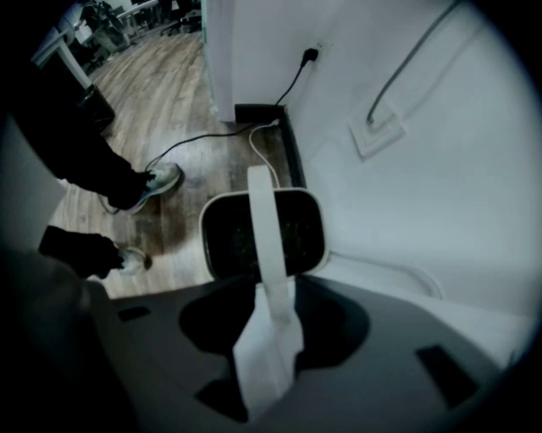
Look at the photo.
Input: Estimate the distance from the camera to point (204, 178). In cm, please. A rough figure will do.
Output: ~44 cm
Input: Work out whether point (334, 170) or point (185, 144) is the more distant one.
Output: Point (185, 144)
Input: How far off is point (169, 271) from whoever took this picture in cm? A rough figure will do.
Output: ~38 cm
Input: What distance separates point (330, 226) from the camera in cm? A rough figure will do.
Output: ~31 cm
